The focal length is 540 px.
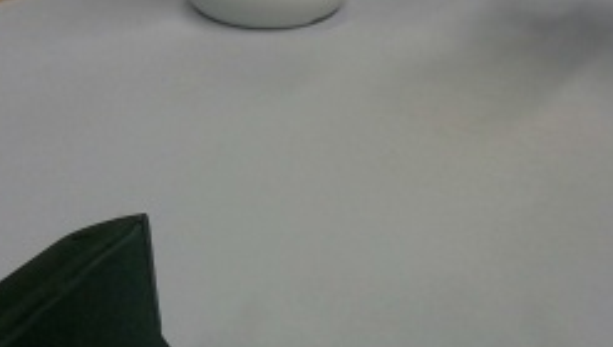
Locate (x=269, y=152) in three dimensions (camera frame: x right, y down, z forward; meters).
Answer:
(-0.018, -0.010, 0.272)

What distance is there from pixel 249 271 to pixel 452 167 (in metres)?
0.114

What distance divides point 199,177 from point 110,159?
45mm

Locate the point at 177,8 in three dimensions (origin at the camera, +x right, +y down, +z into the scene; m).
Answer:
(-0.091, -0.118, 0.410)

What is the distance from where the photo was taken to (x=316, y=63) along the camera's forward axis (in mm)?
346

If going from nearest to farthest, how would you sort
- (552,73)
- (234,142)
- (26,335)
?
(26,335)
(234,142)
(552,73)

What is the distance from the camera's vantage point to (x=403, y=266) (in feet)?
0.693

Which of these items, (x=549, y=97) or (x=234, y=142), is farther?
(x=549, y=97)

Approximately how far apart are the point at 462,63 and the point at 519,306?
198 millimetres

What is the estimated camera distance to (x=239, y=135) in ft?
0.931

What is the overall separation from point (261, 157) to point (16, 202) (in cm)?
10.7

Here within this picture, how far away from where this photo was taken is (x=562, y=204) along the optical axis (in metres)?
0.238

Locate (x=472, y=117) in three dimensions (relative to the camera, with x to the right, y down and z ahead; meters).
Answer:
(0.093, -0.031, 0.297)

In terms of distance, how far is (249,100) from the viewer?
0.311 metres

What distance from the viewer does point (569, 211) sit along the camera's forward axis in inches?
9.22

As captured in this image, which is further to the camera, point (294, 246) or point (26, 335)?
point (294, 246)

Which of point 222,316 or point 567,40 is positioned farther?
point 567,40

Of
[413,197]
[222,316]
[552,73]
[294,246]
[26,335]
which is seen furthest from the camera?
[552,73]

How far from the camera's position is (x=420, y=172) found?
0.259m

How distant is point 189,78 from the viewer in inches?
13.03

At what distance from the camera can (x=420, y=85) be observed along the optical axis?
0.325 metres

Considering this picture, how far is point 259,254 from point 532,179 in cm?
13.7

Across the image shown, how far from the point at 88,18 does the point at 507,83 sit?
28.4 cm
